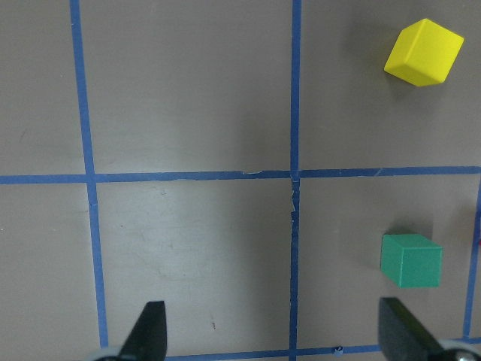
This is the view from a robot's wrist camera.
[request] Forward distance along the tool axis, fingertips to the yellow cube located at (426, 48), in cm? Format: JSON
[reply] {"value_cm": 22.0}
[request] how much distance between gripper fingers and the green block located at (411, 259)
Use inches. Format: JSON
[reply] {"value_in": 11.8}
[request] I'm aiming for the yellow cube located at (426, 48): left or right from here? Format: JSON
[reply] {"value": "right"}
